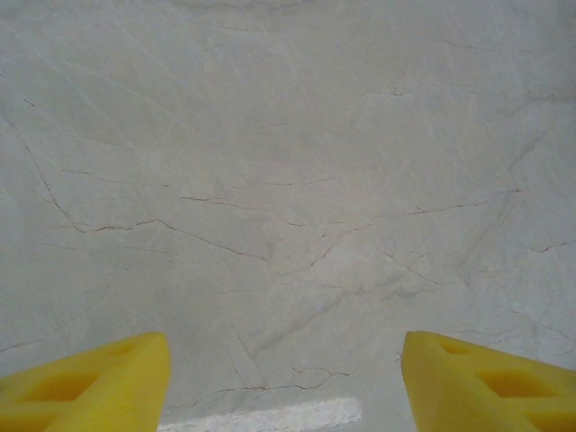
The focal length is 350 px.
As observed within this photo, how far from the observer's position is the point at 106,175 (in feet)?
0.54

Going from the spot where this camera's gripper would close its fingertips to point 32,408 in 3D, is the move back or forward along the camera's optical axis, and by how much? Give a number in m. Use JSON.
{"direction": "back", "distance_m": 0.034}

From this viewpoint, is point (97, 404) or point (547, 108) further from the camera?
point (547, 108)

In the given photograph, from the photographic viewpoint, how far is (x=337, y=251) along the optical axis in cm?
20.7

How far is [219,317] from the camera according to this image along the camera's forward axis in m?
0.18

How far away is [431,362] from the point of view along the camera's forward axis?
77mm

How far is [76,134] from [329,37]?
0.509ft

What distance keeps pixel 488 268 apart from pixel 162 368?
239mm

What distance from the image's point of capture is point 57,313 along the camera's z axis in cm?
15.4

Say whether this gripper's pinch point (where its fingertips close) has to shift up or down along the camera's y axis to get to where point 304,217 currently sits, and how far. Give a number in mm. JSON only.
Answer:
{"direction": "up", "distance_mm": 35}

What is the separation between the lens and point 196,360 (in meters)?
0.17

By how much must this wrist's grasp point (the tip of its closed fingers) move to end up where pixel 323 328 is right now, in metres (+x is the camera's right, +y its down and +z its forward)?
(0.022, 0.028, 0.107)

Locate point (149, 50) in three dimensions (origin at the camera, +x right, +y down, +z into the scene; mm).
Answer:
(-68, -85, 178)

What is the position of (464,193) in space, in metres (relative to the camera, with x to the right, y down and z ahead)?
(0.129, -0.017, 0.249)

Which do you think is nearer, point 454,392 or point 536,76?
point 454,392

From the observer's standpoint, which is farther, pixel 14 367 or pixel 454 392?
pixel 14 367

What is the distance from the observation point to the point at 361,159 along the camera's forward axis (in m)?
0.22

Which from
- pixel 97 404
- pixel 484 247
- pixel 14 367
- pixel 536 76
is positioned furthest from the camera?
pixel 536 76

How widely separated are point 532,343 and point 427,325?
102mm

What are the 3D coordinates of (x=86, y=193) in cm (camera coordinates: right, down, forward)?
(-9.1, -1.1, 16.2)

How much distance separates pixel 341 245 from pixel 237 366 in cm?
8.8

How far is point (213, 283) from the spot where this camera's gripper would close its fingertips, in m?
0.09

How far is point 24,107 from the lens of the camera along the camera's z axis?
0.512ft

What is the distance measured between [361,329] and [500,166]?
16.8 centimetres

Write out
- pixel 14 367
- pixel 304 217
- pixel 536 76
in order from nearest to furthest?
pixel 14 367
pixel 304 217
pixel 536 76

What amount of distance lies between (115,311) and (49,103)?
0.329 ft

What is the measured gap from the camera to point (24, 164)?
0.15 meters
